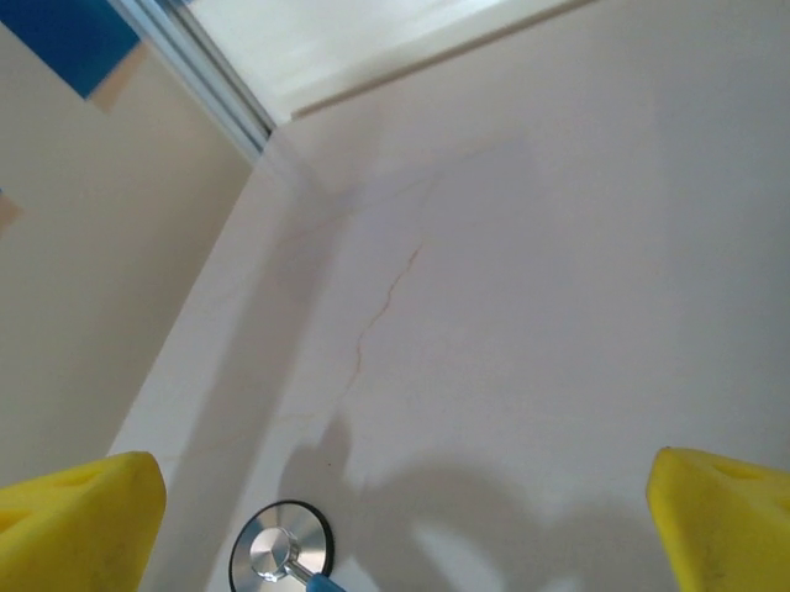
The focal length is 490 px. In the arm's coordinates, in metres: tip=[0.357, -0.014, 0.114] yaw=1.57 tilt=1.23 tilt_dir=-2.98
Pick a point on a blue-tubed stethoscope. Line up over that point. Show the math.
Blue-tubed stethoscope: pixel (284, 549)
Where the gripper would land: (535, 586)
Offset right in the image ~ -0.098 m
Offset up in the image ~ 0.021 m
Image right, in the arm's axes = (cos(yaw), sin(yaw)) = (cos(1.57), sin(1.57)) = (0.001, 1.000)
Image up, in the arm's axes = (-sin(yaw), cos(yaw)) = (-1.000, 0.001)
Move = offset right * image right + offset up * image up = -0.098 * (0.001, 1.000) + 0.021 * (-1.000, 0.001) = (-0.021, -0.098) m
Target = tip + move = (0.357, -0.014) + (-0.021, -0.098) = (0.336, -0.112) m
Distance to move = sqrt((-0.021)**2 + (-0.098)**2) = 0.100 m
Lined up already (within 0.02 m)? 0.100 >= 0.02, so no
